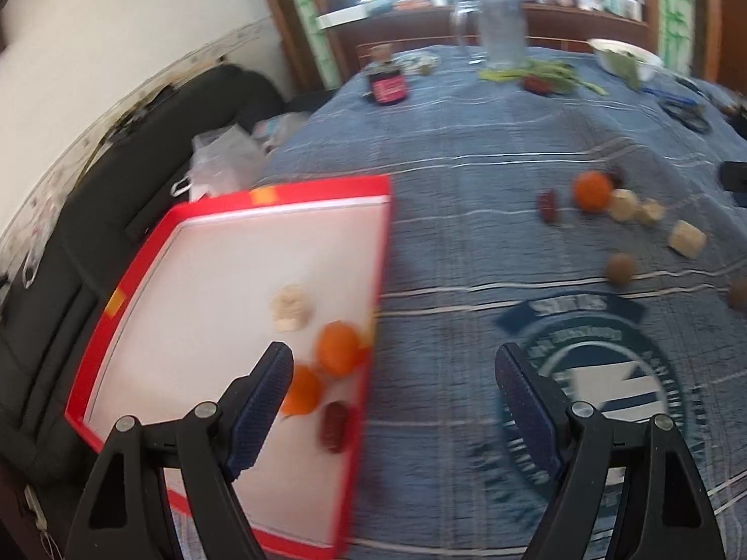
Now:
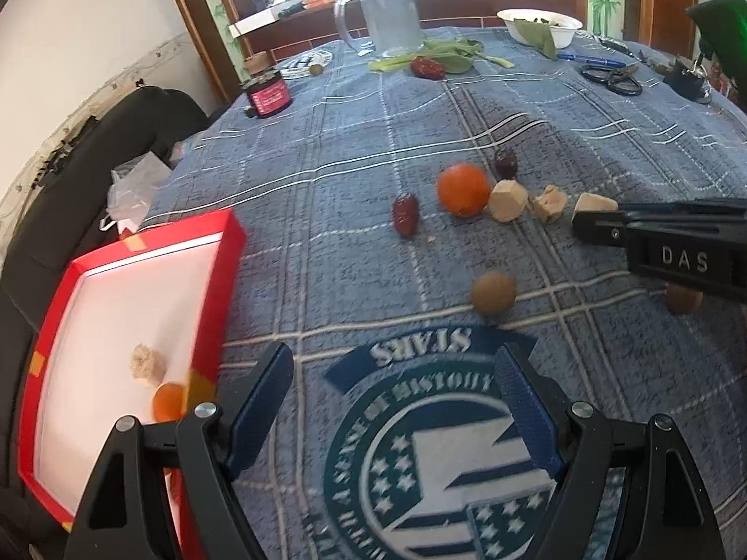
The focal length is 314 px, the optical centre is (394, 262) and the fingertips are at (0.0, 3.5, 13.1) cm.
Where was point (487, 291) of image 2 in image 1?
[618, 269]
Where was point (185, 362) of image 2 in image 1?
[355, 305]
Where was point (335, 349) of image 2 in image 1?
[503, 301]
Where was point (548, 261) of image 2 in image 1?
[652, 254]
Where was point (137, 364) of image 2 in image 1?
[283, 305]
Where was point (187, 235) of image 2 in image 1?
[334, 194]
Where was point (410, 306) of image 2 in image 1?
[559, 274]
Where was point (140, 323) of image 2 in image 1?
[273, 270]
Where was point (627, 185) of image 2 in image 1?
[704, 204]
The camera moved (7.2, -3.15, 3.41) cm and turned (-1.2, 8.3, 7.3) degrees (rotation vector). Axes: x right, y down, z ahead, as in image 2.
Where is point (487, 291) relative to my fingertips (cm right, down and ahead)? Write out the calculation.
Same point in image 1: (618, 269)
Lens distortion: too large to triangulate
Depth ≈ 14.2 cm
Right of the camera ≈ 4.4 cm
Down from the camera ≈ 1.3 cm
Offset = (right, down, depth) - fingertips = (4.4, 1.3, 14.2) - (0.0, 3.5, 13.1) = (4.4, -2.2, 1.1) cm
Between the fingers? no
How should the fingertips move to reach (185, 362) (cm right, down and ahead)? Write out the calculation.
Same point in image 1: (355, 305)
Lens distortion: too large to triangulate
Depth ≈ 15.9 cm
Right of the camera ≈ -13.2 cm
Down from the camera ≈ 6.3 cm
Offset = (right, down, depth) - fingertips = (-13.2, 6.3, 15.9) - (0.0, 3.5, 13.1) = (-13.2, 2.8, 2.8) cm
Between the fingers? no
